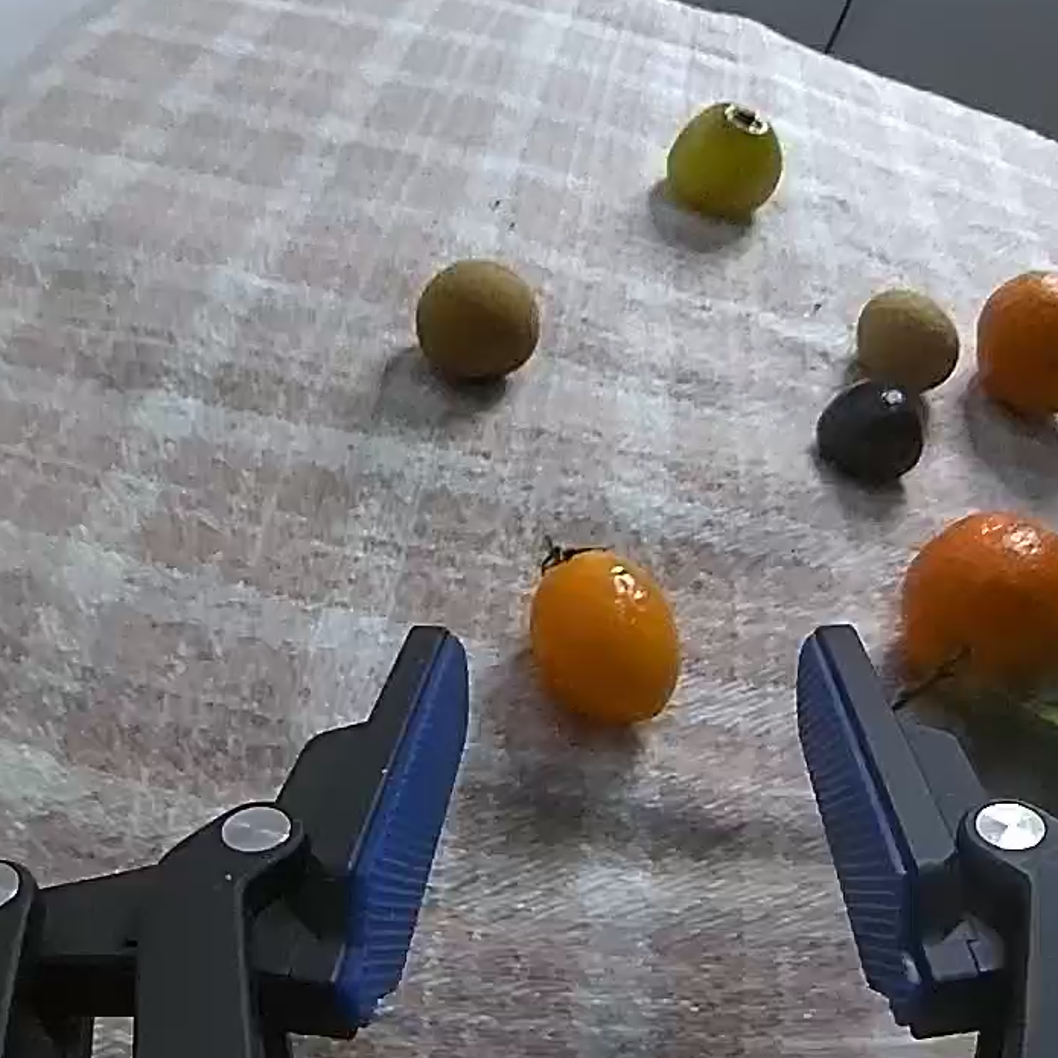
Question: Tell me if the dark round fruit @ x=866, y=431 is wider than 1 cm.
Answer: yep

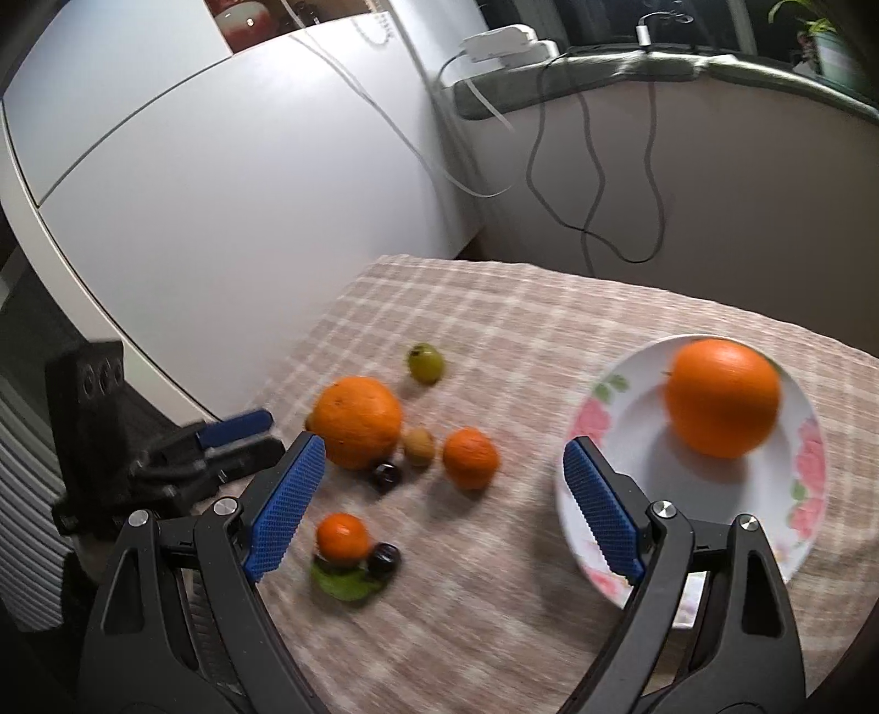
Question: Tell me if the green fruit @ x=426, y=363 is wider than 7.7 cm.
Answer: nope

